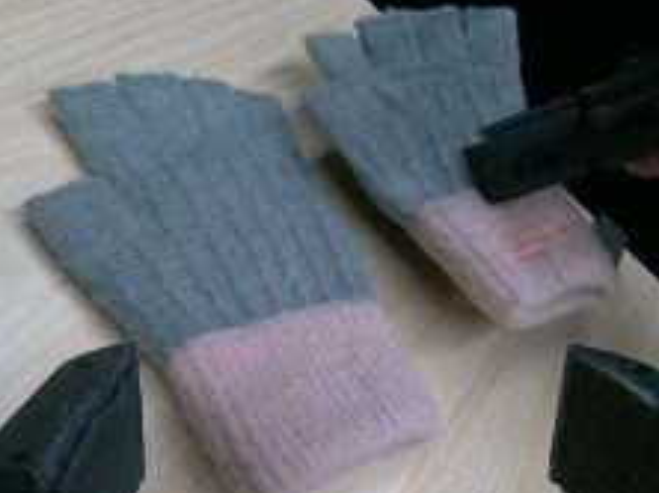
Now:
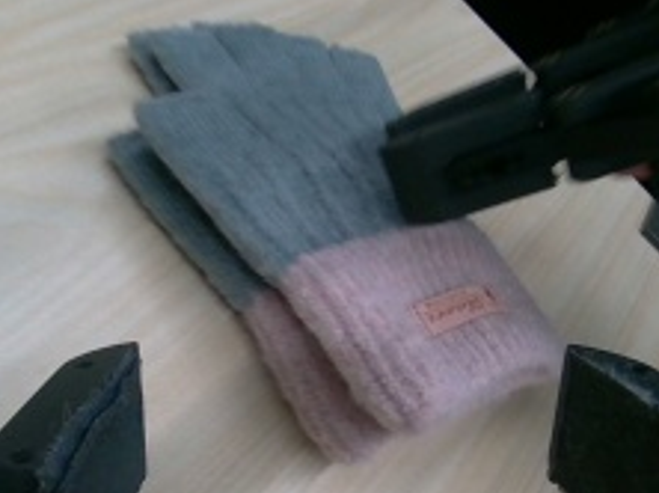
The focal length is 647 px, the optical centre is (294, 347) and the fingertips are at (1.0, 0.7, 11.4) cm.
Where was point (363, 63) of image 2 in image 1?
[265, 105]
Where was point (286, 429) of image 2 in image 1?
[212, 482]
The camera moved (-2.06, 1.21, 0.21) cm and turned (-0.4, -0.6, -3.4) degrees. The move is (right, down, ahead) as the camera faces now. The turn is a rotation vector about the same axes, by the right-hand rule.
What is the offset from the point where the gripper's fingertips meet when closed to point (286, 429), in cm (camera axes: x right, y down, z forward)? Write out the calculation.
Match in image 1: (212, 482)
Lens distortion: small
Corrected for the turn = (212, 482) rotated by (0.4, 0.6, 3.4) degrees = (211, 472)
Parallax in x = 211 − 286 = -75 px
Pixels from centre = 211 − 294 = -83 px
Depth = (focal length × move right − pixels from centre × move ahead) / parallax = (647 × (-2.06) − (-83) × 0.21) / (-75) = (-1332.82 − (-17.43)) / (-75) = -1315.39 / (-75) = 17.5 cm
Right of the camera = (x − centre x) × depth / focal length = (286 − 294) × 17.5 / 647 = -0.2 cm
Down from the camera = (y − centre y) × depth / focal length = (429 − 347) × 17.5 / 647 = 2.2 cm
Offset = (right, down, depth) − fingertips = (-0.2, 2.2, 17.5) − (1.0, 0.7, 11.4) = (-1.2, 1.5, 6.1) cm
Between the fingers? no
